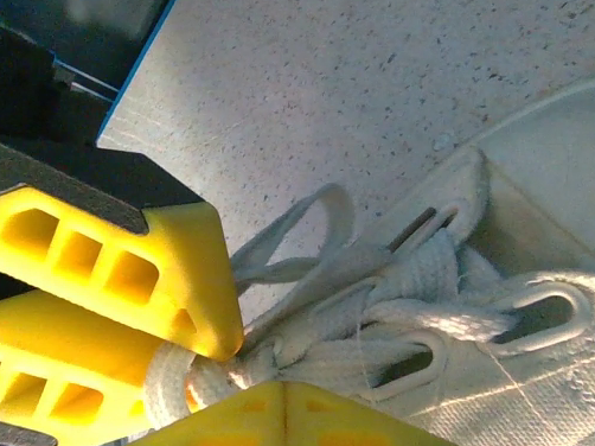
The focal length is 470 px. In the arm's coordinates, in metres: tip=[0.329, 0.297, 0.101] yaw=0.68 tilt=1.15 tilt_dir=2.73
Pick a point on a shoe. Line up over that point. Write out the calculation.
Shoe: at (487, 317)
Where the gripper would land: (489, 430)
Error right in the picture ≈ 0.031 m
Error up in the picture ≈ 0.017 m
Picture right, in the arm's axes = (cos(yaw), sin(yaw)) = (cos(0.68), sin(0.68)) = (0.778, 0.629)
Picture up, in the arm's axes = (-sin(yaw), cos(yaw)) = (-0.629, 0.778)
Move = error right * picture right + error up * picture up = 0.031 * (0.778, 0.629) + 0.017 * (-0.629, 0.778) = (0.013, 0.033) m
New position = tip + move = (0.329, 0.297) + (0.013, 0.033) = (0.342, 0.330) m
Distance to move = sqrt(0.013^2 + 0.033^2) = 0.035 m
Lined up before the move (within 0.02 m)? 0.035 >= 0.02, so no
